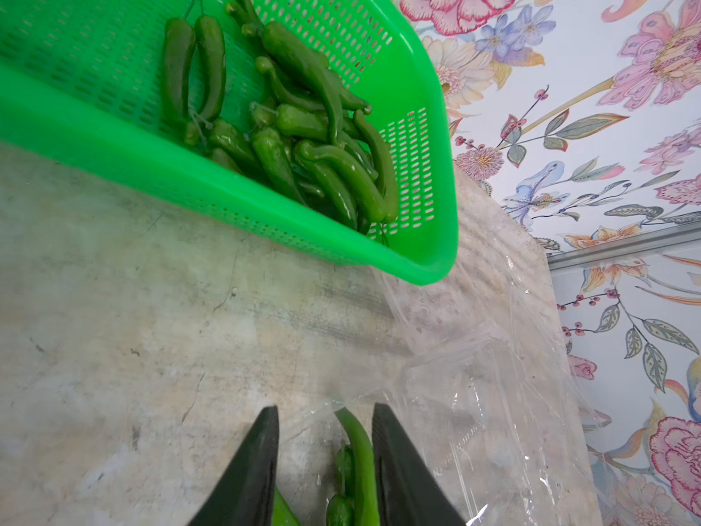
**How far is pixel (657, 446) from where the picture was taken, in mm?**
Close to 651 millimeters.

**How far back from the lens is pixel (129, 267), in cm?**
Estimated at 17.1 centimeters.

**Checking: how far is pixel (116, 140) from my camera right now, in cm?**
Depth: 9.8 centimeters.

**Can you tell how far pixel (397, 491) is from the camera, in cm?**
That's 6.9 centimeters.

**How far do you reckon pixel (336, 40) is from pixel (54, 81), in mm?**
About 238 millimeters.

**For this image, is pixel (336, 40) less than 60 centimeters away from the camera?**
Yep

